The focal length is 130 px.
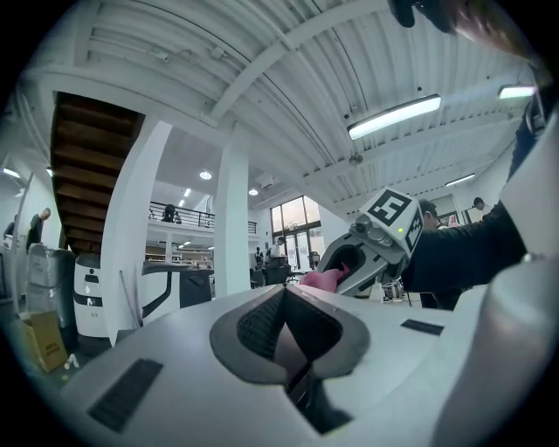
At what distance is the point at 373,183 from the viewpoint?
3079mm

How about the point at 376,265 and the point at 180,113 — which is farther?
the point at 180,113

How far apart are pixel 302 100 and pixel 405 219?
1.708 meters

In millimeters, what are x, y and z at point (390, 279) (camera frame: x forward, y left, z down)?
(178, -187, 103)

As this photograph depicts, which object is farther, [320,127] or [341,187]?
[341,187]

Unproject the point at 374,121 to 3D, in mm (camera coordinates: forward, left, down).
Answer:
(1039, -978, -1055)

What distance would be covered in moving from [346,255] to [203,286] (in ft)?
4.628

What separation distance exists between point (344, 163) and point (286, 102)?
145.8 cm

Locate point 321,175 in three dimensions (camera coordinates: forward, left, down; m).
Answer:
(2.435, -0.764, -0.867)

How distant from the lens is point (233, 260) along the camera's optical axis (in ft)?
3.274

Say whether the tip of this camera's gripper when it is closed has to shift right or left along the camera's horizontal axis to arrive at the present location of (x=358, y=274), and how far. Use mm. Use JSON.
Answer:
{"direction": "right", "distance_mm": 97}

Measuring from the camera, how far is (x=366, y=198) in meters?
3.652

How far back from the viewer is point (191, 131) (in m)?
1.096

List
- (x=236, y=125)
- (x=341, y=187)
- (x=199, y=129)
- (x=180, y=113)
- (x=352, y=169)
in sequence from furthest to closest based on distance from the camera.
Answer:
(x=341, y=187)
(x=352, y=169)
(x=236, y=125)
(x=199, y=129)
(x=180, y=113)

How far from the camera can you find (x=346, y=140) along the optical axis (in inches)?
69.18

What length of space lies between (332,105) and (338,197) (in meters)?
2.946

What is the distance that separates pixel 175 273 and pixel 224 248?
1.902 ft

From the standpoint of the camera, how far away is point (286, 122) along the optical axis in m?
1.457

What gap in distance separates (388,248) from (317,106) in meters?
1.775

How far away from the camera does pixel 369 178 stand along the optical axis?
111.89 inches

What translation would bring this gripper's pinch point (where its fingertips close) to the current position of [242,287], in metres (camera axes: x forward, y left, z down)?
(0.877, 0.336, 0.498)

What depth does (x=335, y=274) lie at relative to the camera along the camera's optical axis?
17.6cm

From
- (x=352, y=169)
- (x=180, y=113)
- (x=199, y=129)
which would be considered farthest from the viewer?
(x=352, y=169)

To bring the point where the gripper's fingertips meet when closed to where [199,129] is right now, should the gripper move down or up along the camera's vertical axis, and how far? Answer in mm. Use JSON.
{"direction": "up", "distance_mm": 1024}

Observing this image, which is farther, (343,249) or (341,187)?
(341,187)

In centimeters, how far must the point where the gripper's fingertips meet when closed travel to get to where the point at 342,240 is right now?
14.6

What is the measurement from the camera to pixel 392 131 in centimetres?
145.9
